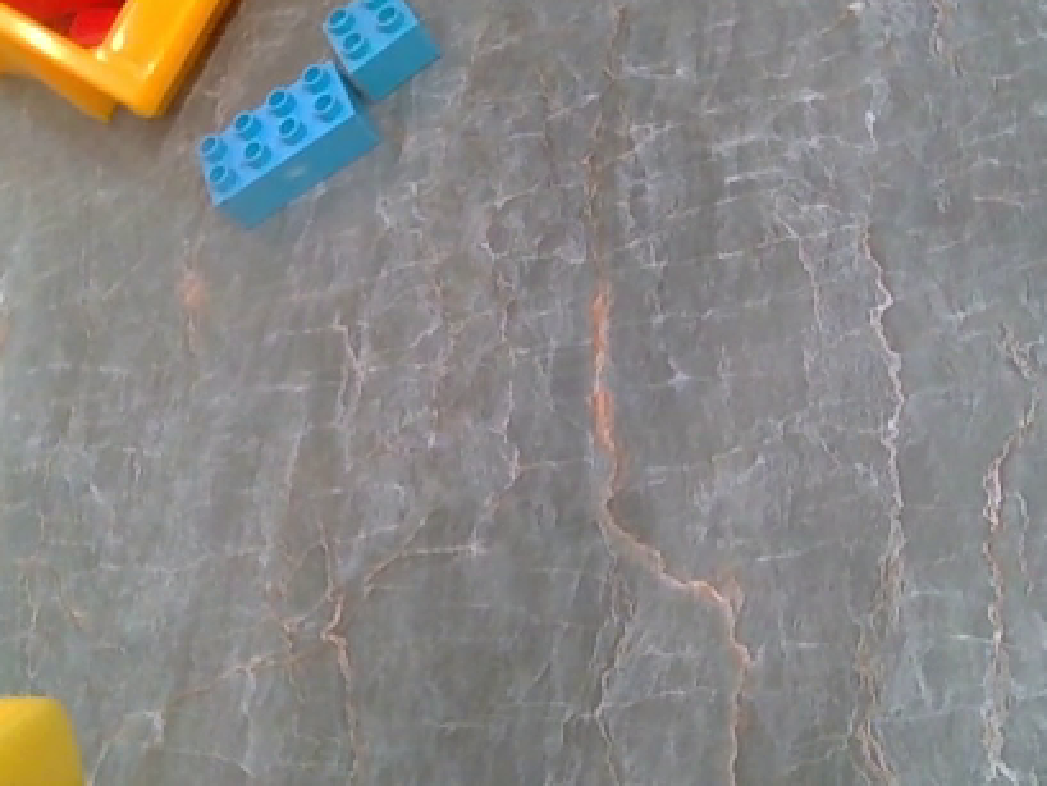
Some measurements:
Question: Looking at the picture, what's the actual width of the blue lego at (382, 44)? A rough figure will do.
Answer: 32mm

Question: How far does the camera sit from the blue lego at (382, 44)? A rough figure will do.
Answer: 368mm

